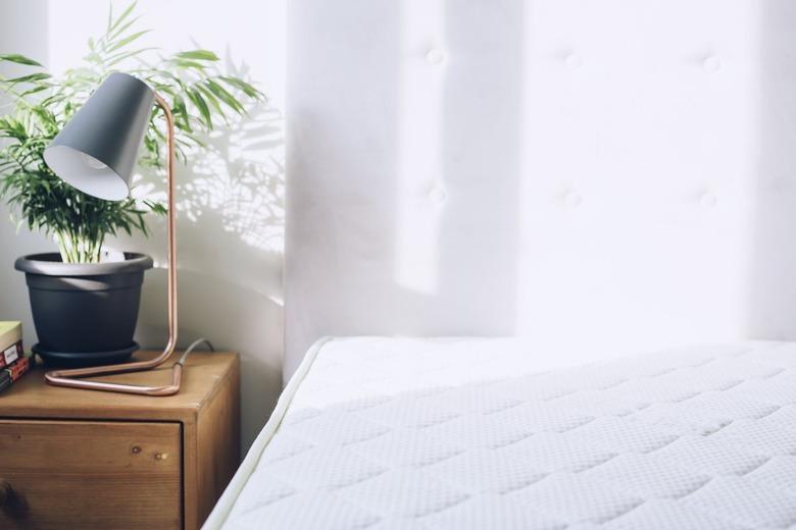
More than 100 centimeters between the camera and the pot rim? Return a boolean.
true
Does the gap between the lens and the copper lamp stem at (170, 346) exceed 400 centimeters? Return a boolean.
false
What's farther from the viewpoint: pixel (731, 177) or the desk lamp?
pixel (731, 177)
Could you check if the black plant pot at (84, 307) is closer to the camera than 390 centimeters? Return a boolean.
true
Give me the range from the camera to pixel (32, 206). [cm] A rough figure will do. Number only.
169
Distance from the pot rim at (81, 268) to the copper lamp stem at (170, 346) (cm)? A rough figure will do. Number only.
17
